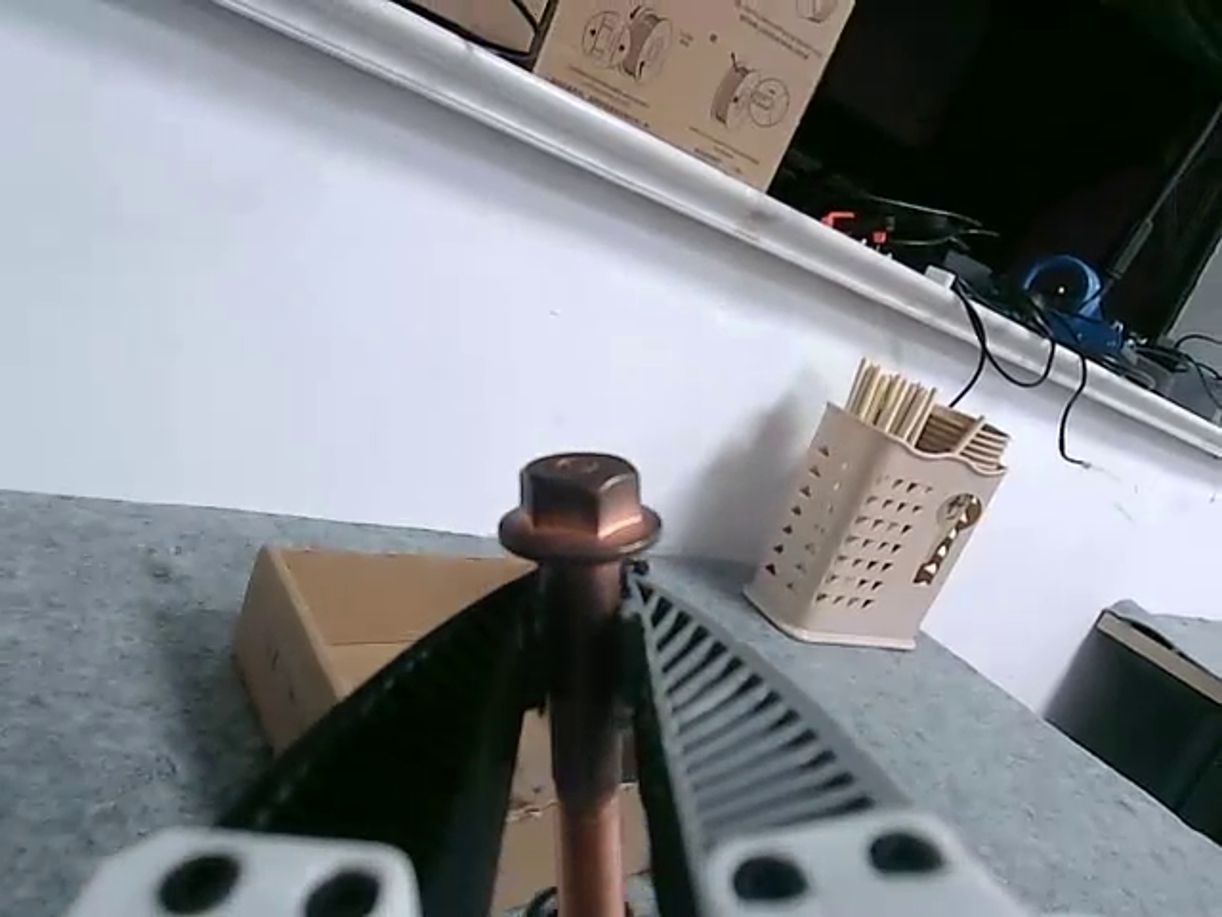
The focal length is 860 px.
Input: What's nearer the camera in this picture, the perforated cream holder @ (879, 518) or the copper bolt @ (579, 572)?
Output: the copper bolt
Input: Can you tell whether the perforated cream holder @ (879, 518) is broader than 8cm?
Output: yes
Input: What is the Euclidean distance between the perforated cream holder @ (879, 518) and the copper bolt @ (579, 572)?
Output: 51.8cm
